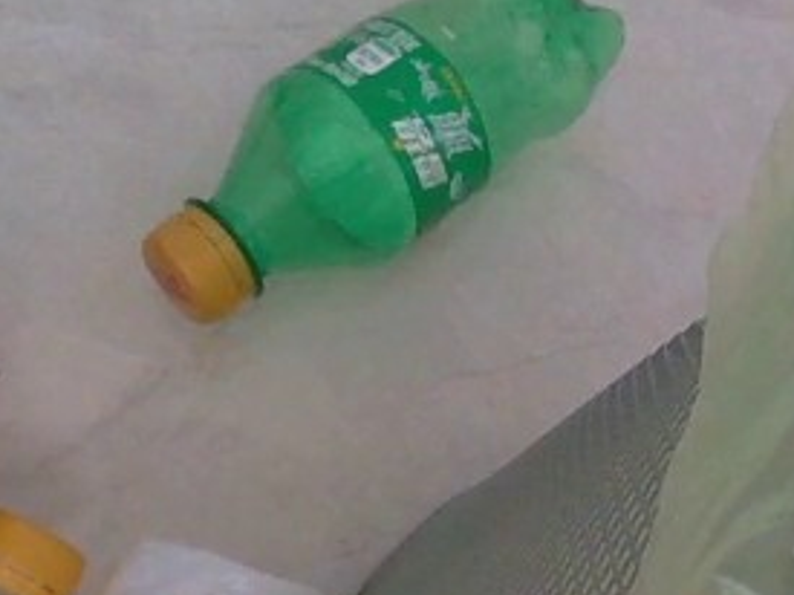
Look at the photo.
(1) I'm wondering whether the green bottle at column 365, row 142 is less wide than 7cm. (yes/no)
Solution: yes
